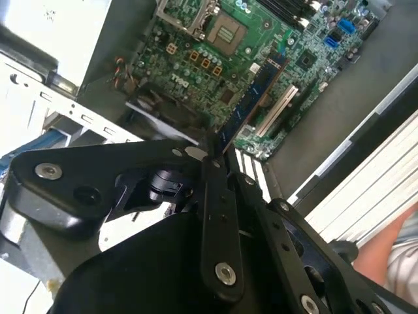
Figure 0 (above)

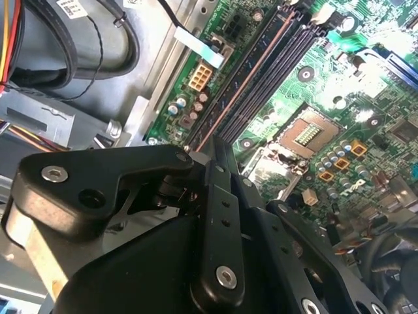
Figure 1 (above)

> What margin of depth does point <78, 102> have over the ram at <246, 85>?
The gap is 41 mm.
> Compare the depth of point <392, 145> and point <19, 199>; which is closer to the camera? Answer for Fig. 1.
Going with point <19, 199>.
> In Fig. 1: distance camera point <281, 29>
The depth is 147 mm.
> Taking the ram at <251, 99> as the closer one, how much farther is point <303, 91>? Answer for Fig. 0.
Looks like 232 mm.
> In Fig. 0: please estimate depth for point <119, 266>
60 mm, roughly.
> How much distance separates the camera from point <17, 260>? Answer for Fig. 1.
Its depth is about 72 mm.
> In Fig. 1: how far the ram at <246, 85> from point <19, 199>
About 156 mm, straight-line.
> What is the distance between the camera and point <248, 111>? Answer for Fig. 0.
It's 136 mm away.
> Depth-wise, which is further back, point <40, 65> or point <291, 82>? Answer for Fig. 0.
Point <291, 82> is farther.
